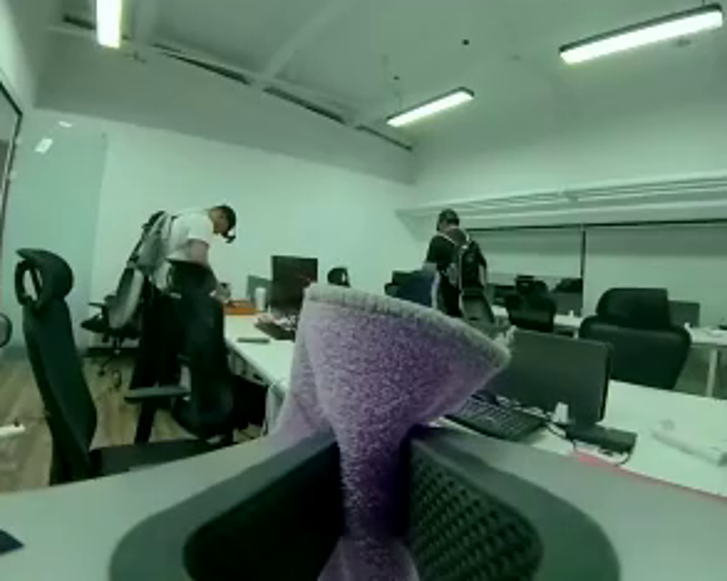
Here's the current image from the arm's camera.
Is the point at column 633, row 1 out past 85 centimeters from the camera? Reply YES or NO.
YES
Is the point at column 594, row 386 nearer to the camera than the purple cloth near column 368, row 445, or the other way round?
the purple cloth near column 368, row 445
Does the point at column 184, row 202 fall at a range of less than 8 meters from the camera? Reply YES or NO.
YES
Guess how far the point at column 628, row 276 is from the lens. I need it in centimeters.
348.6 centimeters
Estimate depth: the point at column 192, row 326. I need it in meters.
1.637 meters
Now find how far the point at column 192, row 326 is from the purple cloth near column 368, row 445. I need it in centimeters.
172.5 centimeters
